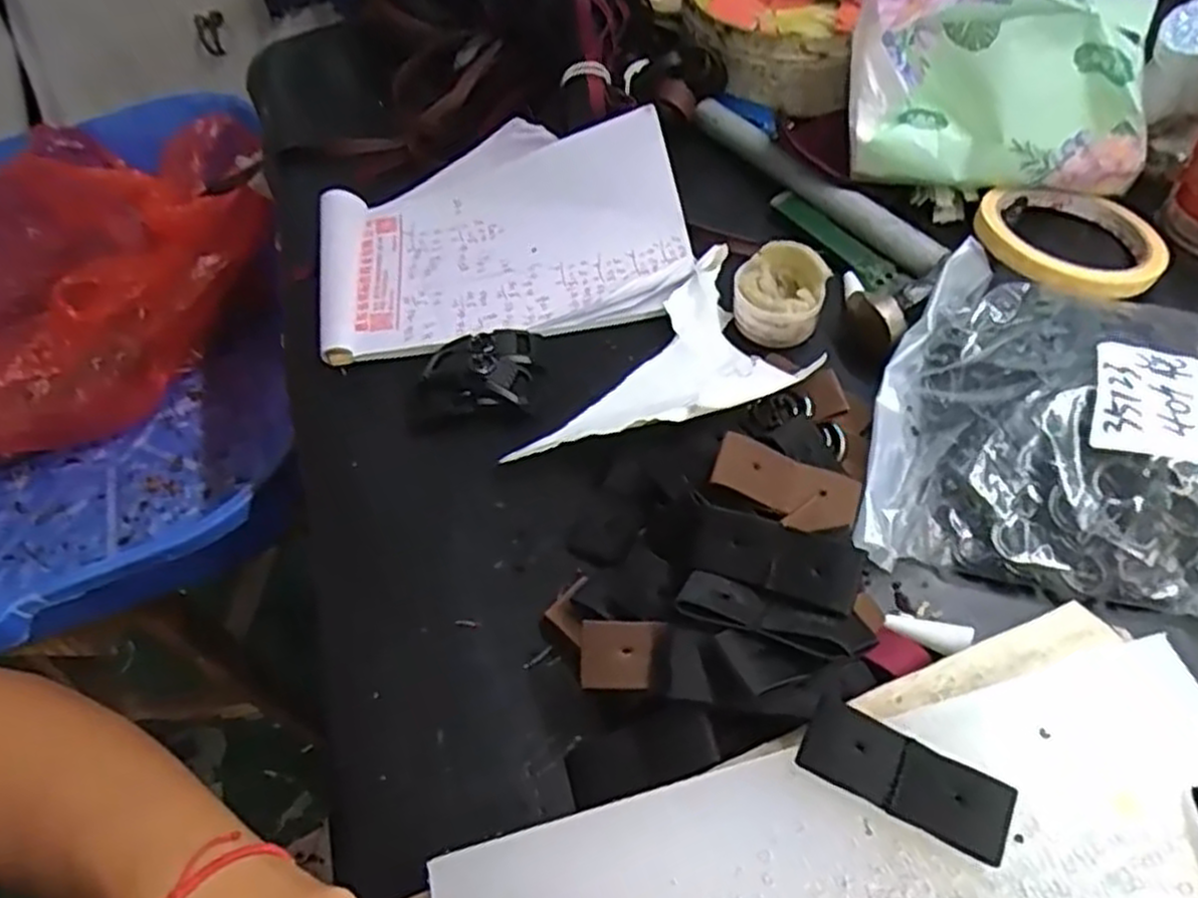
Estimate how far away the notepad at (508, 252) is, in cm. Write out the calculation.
Endpoints: (320, 259), (682, 207)
Real size ≈ 21.8 cm
Apparent size = √((682 - 320)² + (259 - 207)²) = 366 px
Focal length ≈ 780 px
Depth = focal length × real size / apparent size = 780 × 21.8 / 366 = 46.5 cm
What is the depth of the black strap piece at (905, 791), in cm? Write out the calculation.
Endpoints: (806, 729), (1009, 832)
Real size ≈ 7.2 cm
Apparent size = √((1009 - 806)² + (832 - 729)²) = 228 px
Depth = focal length × real size / apparent size = 780 × 7.2 / 228 = 24.6 cm
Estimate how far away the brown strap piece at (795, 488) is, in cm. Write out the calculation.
Endpoints: (715, 460), (856, 517)
Real size ≈ 6.5 cm
Apparent size = √((856 - 715)² + (517 - 460)²) = 152 px
Depth = focal length × real size / apparent size = 780 × 6.5 / 152 = 33.4 cm
